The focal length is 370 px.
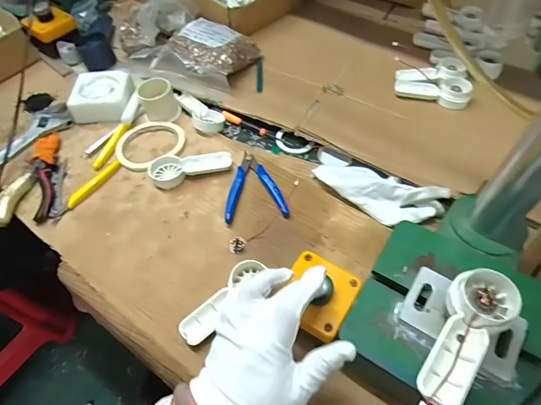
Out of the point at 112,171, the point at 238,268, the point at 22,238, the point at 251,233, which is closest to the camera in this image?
the point at 238,268

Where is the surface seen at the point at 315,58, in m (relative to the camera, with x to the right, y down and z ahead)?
(0.080, -0.253, 0.652)

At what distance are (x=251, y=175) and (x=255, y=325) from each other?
24.5cm

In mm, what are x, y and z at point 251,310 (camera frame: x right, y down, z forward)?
(-16, 92, 313)

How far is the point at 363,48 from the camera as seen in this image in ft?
2.171

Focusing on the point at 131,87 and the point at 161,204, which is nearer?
the point at 161,204

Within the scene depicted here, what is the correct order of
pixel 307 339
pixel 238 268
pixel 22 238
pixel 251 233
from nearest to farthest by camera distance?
pixel 307 339, pixel 238 268, pixel 251 233, pixel 22 238

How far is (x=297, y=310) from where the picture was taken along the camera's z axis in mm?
293

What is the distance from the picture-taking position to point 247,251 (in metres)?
0.453

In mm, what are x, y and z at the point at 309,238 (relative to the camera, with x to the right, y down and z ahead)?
(47, 44, 456)

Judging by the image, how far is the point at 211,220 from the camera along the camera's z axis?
18.87 inches

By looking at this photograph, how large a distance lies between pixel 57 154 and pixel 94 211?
13.0 cm

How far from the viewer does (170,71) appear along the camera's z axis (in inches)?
24.48

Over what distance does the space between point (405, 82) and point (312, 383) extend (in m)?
0.486

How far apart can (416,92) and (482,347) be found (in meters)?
0.428

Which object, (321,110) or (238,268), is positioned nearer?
(238,268)

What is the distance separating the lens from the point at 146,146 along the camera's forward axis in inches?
21.98

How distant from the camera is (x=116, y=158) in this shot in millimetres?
543

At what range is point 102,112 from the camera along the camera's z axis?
1.909ft

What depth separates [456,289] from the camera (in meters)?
0.294

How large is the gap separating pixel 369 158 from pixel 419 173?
6.9cm

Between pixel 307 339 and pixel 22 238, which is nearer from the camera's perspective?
pixel 307 339

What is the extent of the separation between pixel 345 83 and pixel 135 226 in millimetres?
399
